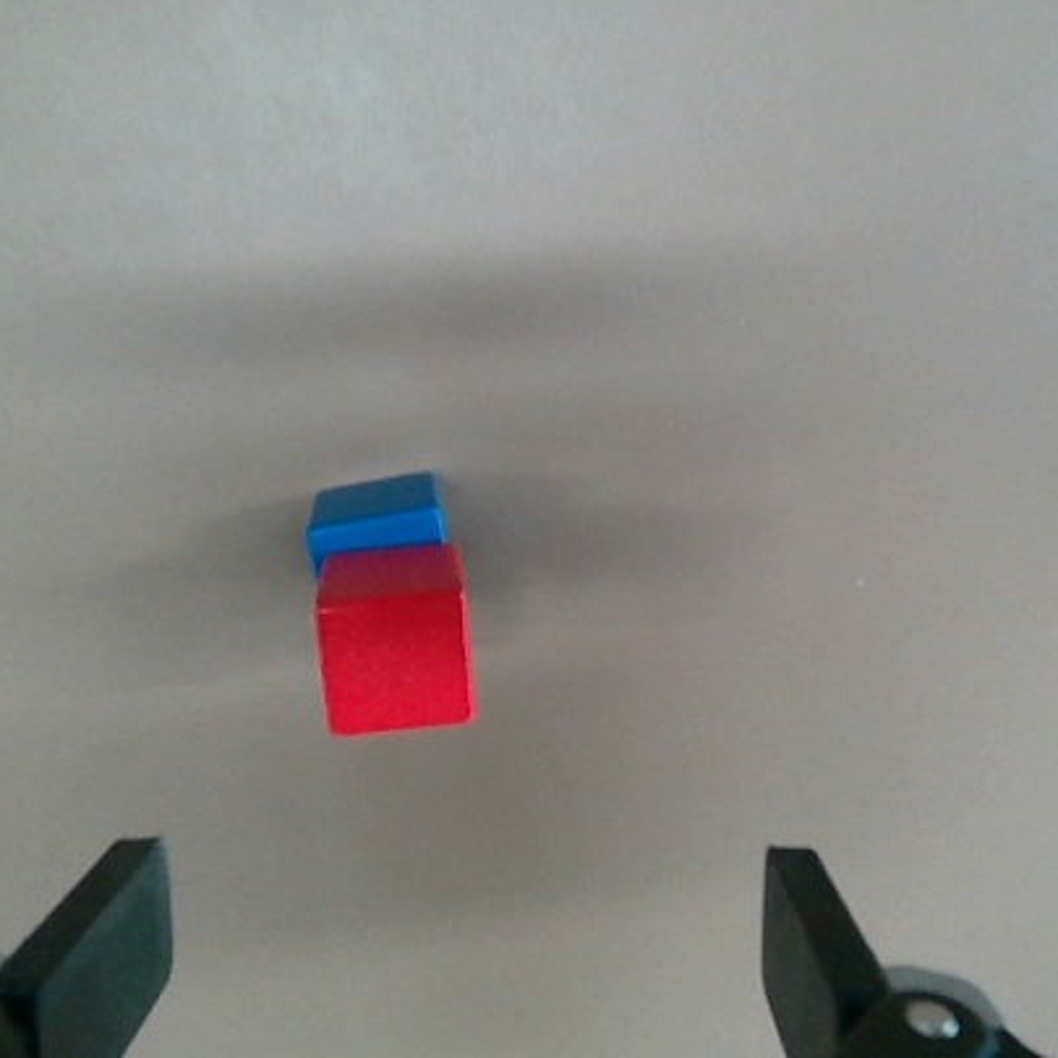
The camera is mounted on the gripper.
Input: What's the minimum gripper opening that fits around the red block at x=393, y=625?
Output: 4.9 cm
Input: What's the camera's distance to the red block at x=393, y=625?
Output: 32.7 cm
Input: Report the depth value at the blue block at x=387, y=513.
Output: 37.5 cm
